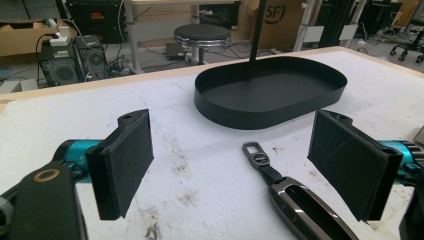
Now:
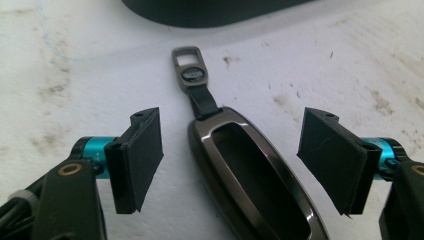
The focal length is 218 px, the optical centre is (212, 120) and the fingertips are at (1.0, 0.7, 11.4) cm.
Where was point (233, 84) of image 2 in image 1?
[283, 164]
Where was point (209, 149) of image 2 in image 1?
[285, 198]
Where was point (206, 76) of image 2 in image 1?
[268, 159]
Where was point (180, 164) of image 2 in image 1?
[265, 211]
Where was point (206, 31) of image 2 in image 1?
[257, 131]
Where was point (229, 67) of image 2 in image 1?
[277, 153]
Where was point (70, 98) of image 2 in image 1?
[190, 173]
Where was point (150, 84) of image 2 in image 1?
[234, 164]
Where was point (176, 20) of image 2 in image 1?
[240, 125]
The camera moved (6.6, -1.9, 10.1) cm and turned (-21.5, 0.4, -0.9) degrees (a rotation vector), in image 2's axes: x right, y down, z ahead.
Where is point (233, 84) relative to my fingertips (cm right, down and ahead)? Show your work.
Same point in image 1: (283, 164)
Lens distortion: small
Corrected for the turn = (283, 164) rotated by (21.5, -0.4, 0.9) degrees = (281, 82)
Disparity in x = 281 - 233 = 48 px
Pixels from centre = 281 - 212 = 69 px
Depth = (focal length * move right - pixels from centre * move ahead) / disparity = (218 * 6.6 - 69 * 10.1) / 48 = (1438.8 - 696.9) / 48 = 741.9 / 48 = 15.5 cm
Right of the camera = (x - centre x) * depth / focal length = (233 - 212) * 15.5 / 218 = 1.5 cm
Down from the camera = (y - centre y) * depth / focal length = (84 - 120) * 15.5 / 218 = -2.6 cm
From the fingertips = (right, down, depth) - fingertips = (1.5, -2.6, 15.5) - (1.0, 0.7, 11.4) = (0.5, -3.3, 4.1) cm
Would the fingertips close on that exact spot? no
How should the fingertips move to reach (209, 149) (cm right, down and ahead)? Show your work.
Same point in image 1: (285, 198)
Lens distortion: small
Corrected for the turn = (285, 198) rotated by (21.5, -0.4, 0.9) degrees = (279, 114)
Disparity in x = 279 - 209 = 70 px
Pixels from centre = 279 - 212 = 67 px
Depth = (focal length * move right - pixels from centre * move ahead) / disparity = (218 * 6.6 - 67 * 10.1) / 70 = (1438.8 - 676.7) / 70 = 762.1 / 70 = 10.9 cm
Right of the camera = (x - centre x) * depth / focal length = (209 - 212) * 10.9 / 218 = -0.2 cm
Down from the camera = (y - centre y) * depth / focal length = (149 - 120) * 10.9 / 218 = 1.5 cm
From the fingertips = (right, down, depth) - fingertips = (-0.2, 1.5, 10.9) - (1.0, 0.7, 11.4) = (-1.2, 0.8, -0.5) cm
Would the fingertips close on that exact spot? yes
